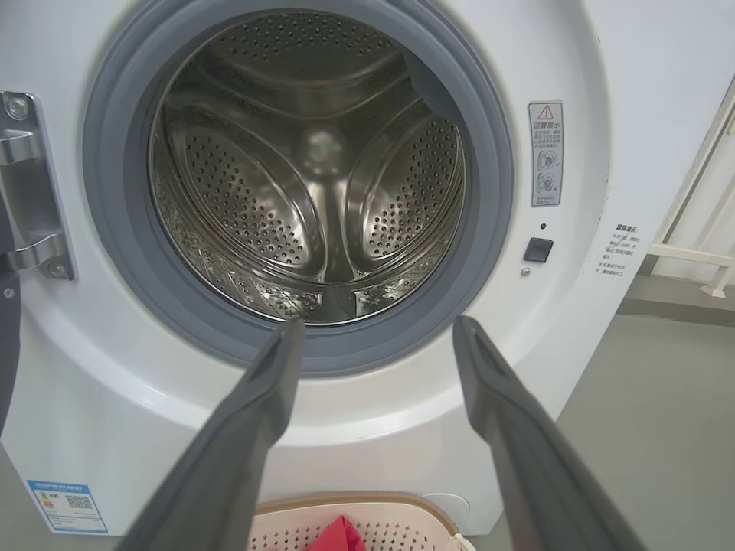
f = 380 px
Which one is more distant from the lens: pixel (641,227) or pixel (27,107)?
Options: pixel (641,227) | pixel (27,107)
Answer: pixel (641,227)
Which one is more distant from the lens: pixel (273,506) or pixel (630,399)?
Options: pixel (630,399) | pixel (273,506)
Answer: pixel (630,399)
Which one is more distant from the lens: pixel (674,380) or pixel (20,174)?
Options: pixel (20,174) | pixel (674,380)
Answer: pixel (674,380)
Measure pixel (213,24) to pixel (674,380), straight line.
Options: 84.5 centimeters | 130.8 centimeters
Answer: 130.8 centimeters
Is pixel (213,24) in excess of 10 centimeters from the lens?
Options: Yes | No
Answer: Yes
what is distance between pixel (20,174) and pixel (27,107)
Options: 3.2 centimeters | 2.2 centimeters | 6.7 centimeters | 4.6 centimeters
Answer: 4.6 centimeters
